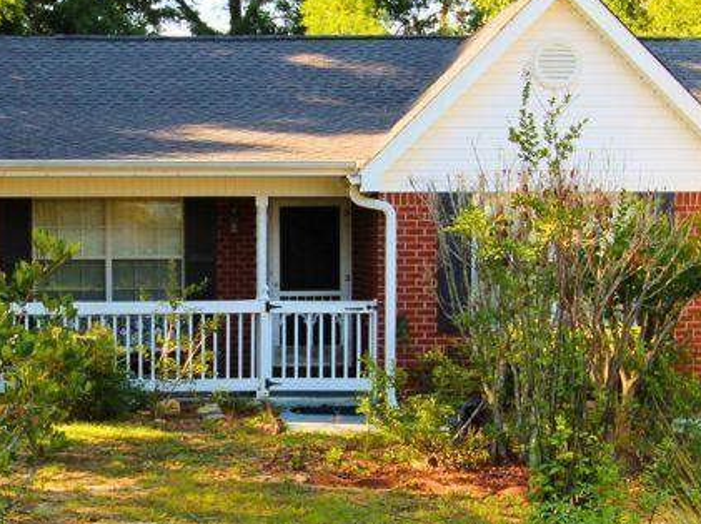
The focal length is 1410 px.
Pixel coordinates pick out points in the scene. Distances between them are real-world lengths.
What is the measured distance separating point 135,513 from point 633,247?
4.10 m

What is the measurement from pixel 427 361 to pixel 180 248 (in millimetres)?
4316

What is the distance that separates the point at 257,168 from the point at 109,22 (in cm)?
2063

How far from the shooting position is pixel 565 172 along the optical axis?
39.6 ft

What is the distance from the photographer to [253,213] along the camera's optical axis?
57.1 ft

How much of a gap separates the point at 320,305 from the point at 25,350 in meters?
7.49

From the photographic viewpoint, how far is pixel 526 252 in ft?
34.7

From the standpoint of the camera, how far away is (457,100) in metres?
15.3

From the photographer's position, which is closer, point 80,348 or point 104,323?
point 80,348

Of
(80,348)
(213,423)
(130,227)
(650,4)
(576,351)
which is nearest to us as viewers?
(80,348)

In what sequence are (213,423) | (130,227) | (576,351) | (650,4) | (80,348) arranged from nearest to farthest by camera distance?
(80,348) < (576,351) < (213,423) < (130,227) < (650,4)

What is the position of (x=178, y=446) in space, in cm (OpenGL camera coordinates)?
(-159, -171, -1285)

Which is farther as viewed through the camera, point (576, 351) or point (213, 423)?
point (213, 423)

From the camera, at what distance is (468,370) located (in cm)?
1227

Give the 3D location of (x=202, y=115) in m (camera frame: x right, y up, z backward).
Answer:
(-1.82, 1.79, -17.24)

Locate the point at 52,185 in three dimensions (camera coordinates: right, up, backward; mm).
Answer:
(-3389, 872, -15829)

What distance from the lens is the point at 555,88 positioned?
1542 cm

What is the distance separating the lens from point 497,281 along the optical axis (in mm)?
10867

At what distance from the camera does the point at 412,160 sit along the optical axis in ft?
50.0

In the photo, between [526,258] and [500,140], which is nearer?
[526,258]

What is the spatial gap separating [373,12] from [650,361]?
28.7m

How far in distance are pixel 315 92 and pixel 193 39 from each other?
9.52 ft

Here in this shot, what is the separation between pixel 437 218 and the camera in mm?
11833
